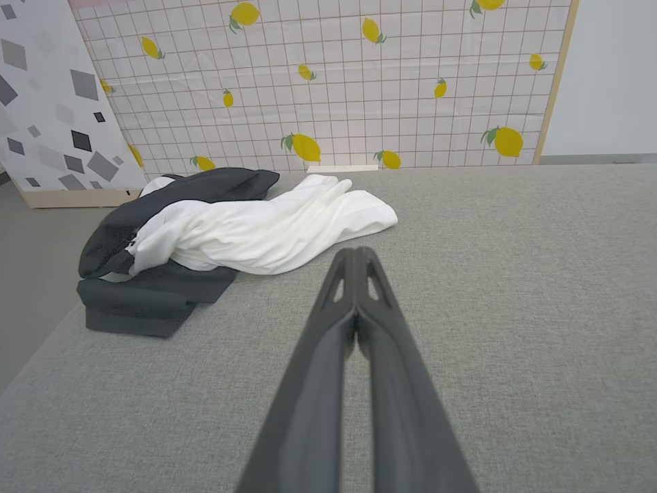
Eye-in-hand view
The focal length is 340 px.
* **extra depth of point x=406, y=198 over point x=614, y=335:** 17 cm
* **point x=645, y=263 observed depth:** 28 cm
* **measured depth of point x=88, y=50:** 89 cm
